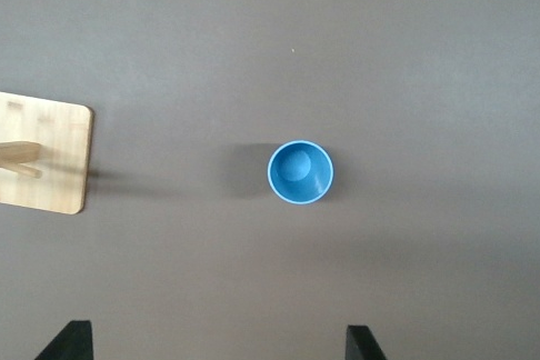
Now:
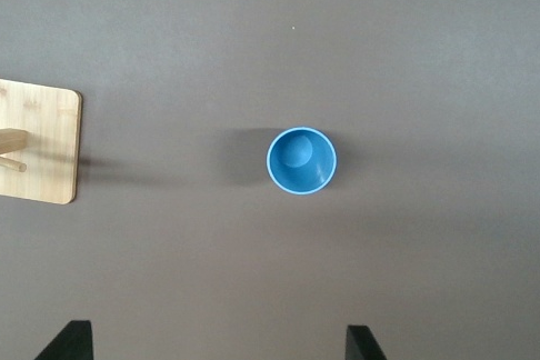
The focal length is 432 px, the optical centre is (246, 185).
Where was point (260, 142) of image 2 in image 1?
[261, 156]
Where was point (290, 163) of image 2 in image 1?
[289, 178]
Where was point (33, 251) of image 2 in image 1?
[41, 260]
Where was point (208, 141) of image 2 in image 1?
[211, 155]
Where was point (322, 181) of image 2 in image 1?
[320, 192]
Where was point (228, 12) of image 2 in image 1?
[232, 35]
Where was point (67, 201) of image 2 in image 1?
[75, 211]
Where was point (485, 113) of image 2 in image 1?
[473, 131]
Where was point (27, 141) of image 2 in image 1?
[39, 153]
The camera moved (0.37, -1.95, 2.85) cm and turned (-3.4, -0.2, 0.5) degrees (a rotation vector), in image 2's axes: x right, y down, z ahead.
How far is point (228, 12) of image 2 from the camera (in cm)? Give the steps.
In image 1: (232, 35)
Lens distortion: small
Corrected for the turn = (232, 35) rotated by (3.4, 0.2, -0.5) degrees = (232, 6)
Shift in y = 6 - 12 = -6 px, too small to triangulate
Depth by eye ≈ 56.2 cm
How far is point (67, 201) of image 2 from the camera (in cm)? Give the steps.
In image 1: (75, 211)
Lens distortion: small
Corrected for the turn = (75, 211) rotated by (3.4, 0.2, -0.5) degrees = (77, 187)
Shift in y = 187 - 201 = -14 px
Pixels from centre = 187 - 185 = 2 px
Depth = (focal length * move down - pixels from centre * move ahead) / shift = (432 * (-1.95) - 2 * 2.85) / (-14) = (-842.4 - 5.7) / (-14) = -848.1 / (-14) = 60.6 cm
